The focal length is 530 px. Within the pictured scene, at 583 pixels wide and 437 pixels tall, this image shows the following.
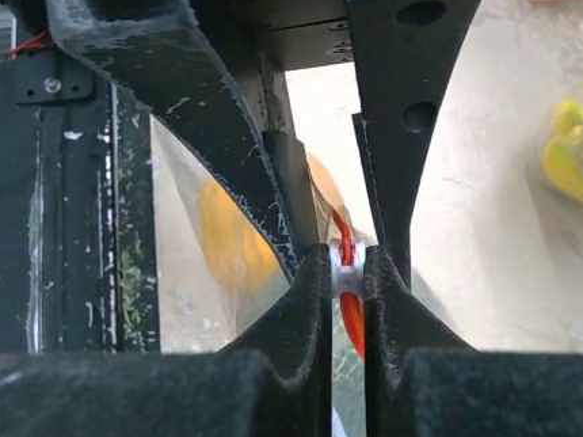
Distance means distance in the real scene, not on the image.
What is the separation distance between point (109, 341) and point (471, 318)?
1.006 ft

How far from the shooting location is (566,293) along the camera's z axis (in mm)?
452

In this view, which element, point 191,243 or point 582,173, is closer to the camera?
point 582,173

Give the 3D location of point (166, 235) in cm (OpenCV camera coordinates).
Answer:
(-10.9, 1.4, 48.6)

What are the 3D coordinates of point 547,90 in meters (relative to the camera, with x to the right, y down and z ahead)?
(0.253, -0.127, 0.497)

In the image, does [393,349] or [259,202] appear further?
[259,202]

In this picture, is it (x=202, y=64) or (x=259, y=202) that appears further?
(x=259, y=202)

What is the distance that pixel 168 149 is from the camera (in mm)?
506

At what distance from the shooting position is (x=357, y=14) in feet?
0.26

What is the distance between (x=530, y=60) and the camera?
50.5 cm

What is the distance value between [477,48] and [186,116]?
48.1 centimetres

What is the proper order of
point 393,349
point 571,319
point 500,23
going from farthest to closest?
point 500,23 → point 571,319 → point 393,349

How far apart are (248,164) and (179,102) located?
26 millimetres

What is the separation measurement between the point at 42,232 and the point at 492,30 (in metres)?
0.47

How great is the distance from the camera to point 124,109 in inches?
20.50

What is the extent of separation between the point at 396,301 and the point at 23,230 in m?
0.46

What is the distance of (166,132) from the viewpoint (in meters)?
0.51

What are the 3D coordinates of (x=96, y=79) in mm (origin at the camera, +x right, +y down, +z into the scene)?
(-183, -132, 521)

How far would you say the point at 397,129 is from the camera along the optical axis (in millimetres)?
114

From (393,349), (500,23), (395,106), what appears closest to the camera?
(393,349)

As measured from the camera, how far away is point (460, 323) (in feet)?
1.48

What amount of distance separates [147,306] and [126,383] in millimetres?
461

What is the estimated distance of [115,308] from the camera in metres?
0.47
